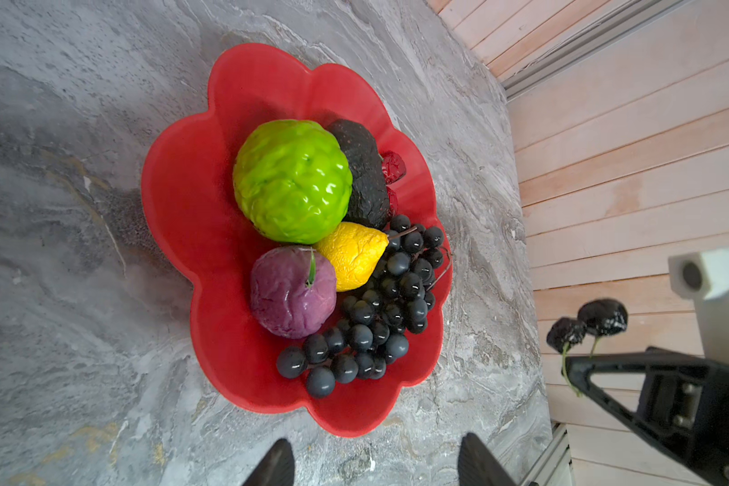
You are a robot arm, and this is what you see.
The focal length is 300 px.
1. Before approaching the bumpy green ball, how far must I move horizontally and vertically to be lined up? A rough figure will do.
4 cm left, 6 cm up.
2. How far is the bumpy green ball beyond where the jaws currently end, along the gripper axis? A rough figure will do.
12 cm.
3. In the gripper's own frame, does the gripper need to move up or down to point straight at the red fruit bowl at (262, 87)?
Up.
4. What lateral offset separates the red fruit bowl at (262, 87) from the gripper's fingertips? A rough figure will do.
7 cm left.
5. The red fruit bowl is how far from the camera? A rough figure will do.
20 cm.
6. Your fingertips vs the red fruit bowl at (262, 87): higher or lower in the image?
Lower.
